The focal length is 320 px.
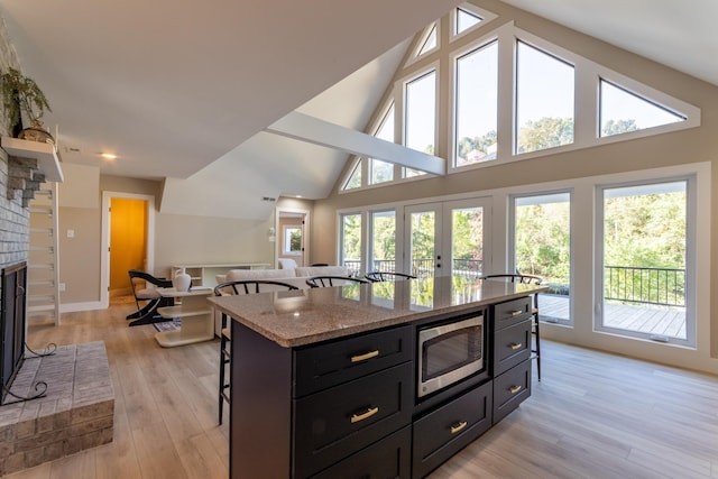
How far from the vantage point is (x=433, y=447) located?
61.3 inches

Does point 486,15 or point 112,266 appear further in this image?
point 112,266

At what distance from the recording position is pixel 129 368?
2.96m

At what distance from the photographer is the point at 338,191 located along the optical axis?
25.2 ft

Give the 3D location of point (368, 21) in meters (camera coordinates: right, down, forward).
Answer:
(0.05, -1.12, 1.66)

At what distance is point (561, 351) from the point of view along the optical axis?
143 inches

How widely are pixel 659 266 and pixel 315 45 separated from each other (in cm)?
416

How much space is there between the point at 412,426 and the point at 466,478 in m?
0.53

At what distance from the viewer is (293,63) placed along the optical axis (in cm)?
205

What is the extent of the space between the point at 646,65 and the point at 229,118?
4406 millimetres

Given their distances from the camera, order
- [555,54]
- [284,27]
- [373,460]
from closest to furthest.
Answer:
[373,460]
[284,27]
[555,54]

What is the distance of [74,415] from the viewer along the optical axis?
1.82 meters

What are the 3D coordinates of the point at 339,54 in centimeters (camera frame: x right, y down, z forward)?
(-12, -112, 195)

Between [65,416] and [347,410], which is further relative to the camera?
[65,416]

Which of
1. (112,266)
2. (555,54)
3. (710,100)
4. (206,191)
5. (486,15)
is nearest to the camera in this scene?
(710,100)

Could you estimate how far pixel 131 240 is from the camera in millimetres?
7641

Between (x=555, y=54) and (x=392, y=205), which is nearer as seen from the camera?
(x=555, y=54)

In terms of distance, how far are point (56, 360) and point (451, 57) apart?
6.42 meters

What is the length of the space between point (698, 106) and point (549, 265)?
2154mm

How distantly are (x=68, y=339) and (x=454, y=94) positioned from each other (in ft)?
21.2

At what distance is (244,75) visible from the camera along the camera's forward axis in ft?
7.21

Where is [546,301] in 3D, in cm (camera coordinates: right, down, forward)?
(256, 84, 438)

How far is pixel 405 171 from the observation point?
20.1 feet
